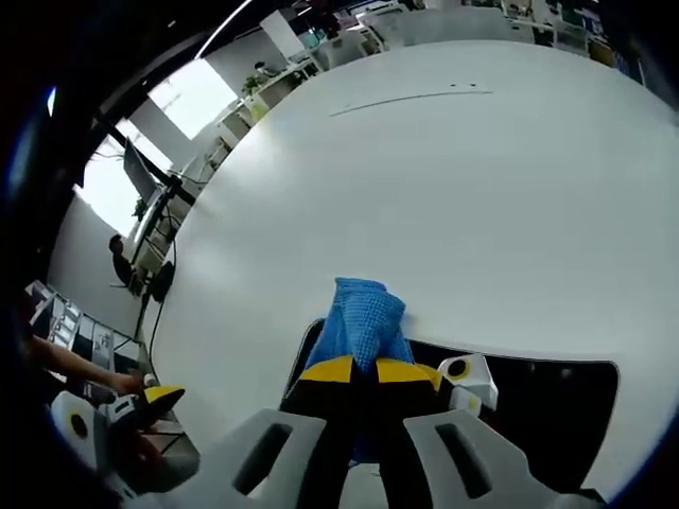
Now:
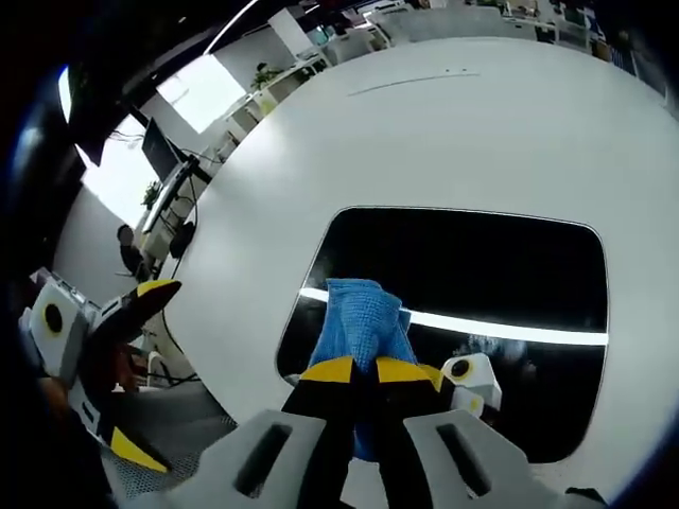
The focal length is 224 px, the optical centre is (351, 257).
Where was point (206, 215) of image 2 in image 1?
[184, 257]
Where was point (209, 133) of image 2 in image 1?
[200, 138]
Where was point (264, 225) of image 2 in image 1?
[237, 304]
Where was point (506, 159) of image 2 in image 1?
[538, 254]
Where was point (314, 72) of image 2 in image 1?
[306, 76]
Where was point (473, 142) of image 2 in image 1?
[497, 219]
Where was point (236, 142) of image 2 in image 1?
[227, 149]
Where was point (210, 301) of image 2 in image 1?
[193, 376]
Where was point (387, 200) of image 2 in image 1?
hidden
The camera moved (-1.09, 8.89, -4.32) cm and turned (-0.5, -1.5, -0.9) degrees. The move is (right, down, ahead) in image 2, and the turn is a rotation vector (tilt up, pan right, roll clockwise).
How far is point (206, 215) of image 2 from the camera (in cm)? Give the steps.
Same point in image 1: (184, 257)
Lens distortion: too large to triangulate
Depth ~ 43.3 cm
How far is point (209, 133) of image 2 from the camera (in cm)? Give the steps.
Same point in image 1: (200, 138)
Lens distortion: too large to triangulate
Depth ~ 332.7 cm
